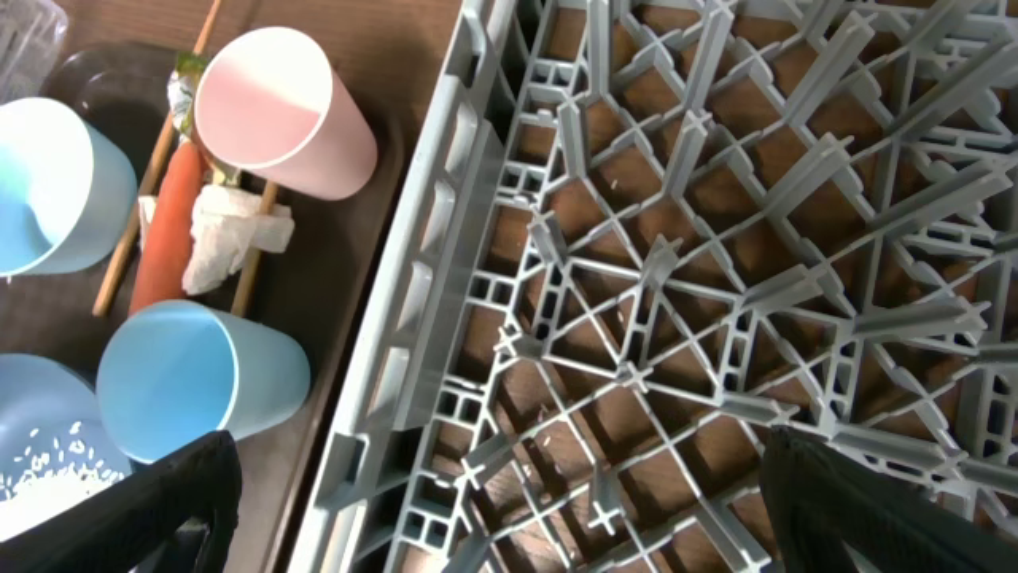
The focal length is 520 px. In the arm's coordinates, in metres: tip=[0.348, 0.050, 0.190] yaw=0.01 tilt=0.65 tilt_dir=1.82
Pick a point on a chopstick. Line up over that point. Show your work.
Chopstick: pixel (121, 253)
Spot straight below the gripper: (568, 420)
Gap right in the image ≈ -0.298 m
Gap up in the image ≈ 0.103 m
Image right, in the arm's axes = (cos(yaw), sin(yaw)) = (cos(0.01), sin(0.01)) = (1.000, 0.010)
Image up, in the arm's axes = (-sin(yaw), cos(yaw)) = (-0.010, 1.000)
Move = gap right * image right + gap up * image up = -0.298 * (1.000, 0.010) + 0.103 * (-0.010, 1.000) = (-0.299, 0.100) m
Target = tip + move = (0.348, 0.050) + (-0.299, 0.100) = (0.049, 0.150) m
Length of the move = sqrt((-0.299)^2 + 0.100^2) = 0.315 m
Lined up already (within 0.02 m)? 0.315 >= 0.02, so no
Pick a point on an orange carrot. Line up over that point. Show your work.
Orange carrot: pixel (167, 241)
Spot straight below the gripper: (568, 420)
Gap right in the image ≈ -0.248 m
Gap up in the image ≈ 0.105 m
Image right, in the arm's axes = (cos(yaw), sin(yaw)) = (cos(0.01), sin(0.01)) = (1.000, 0.010)
Image up, in the arm's axes = (-sin(yaw), cos(yaw)) = (-0.010, 1.000)
Move = gap right * image right + gap up * image up = -0.248 * (1.000, 0.010) + 0.105 * (-0.010, 1.000) = (-0.249, 0.103) m
Target = tip + move = (0.348, 0.050) + (-0.249, 0.103) = (0.099, 0.153) m
Length of the move = sqrt((-0.249)^2 + 0.103^2) = 0.269 m
Lined up already (within 0.02 m)? 0.269 >= 0.02, so no
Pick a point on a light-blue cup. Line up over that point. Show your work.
Light-blue cup: pixel (54, 183)
Spot straight below the gripper: (568, 420)
Gap right in the image ≈ -0.365 m
Gap up in the image ≈ 0.159 m
Image right, in the arm's axes = (cos(yaw), sin(yaw)) = (cos(0.01), sin(0.01)) = (1.000, 0.010)
Image up, in the arm's axes = (-sin(yaw), cos(yaw)) = (-0.010, 1.000)
Move = gap right * image right + gap up * image up = -0.365 * (1.000, 0.010) + 0.159 * (-0.010, 1.000) = (-0.367, 0.155) m
Target = tip + move = (0.348, 0.050) + (-0.367, 0.155) = (-0.019, 0.205) m
Length of the move = sqrt((-0.367)^2 + 0.155^2) = 0.398 m
Lined up already (within 0.02 m)? 0.398 >= 0.02, so no
